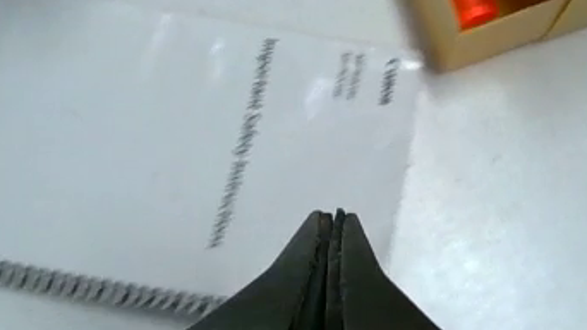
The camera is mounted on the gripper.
(1) Say left or right: where is the gripper relative to the white instruction booklet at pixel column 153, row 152 in the picture?
Solution: right
(2) Is 0.3 metres forward too short, in the sense that the gripper's fingertips would stop short of the white instruction booklet? True or false?
Solution: false
